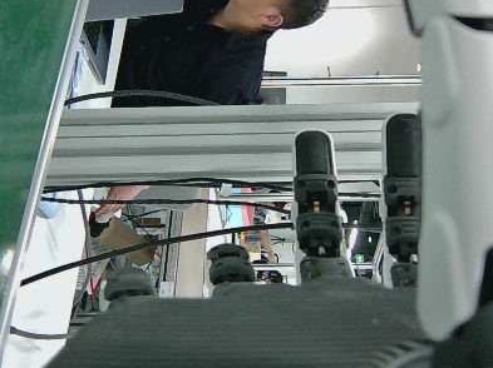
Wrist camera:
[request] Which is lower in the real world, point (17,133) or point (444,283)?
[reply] point (17,133)
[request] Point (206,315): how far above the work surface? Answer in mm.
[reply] 107
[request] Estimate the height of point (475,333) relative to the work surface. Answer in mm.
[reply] 141
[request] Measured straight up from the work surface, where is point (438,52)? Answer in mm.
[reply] 141
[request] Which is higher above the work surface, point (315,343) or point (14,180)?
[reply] point (315,343)
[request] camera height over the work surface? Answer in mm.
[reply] 117
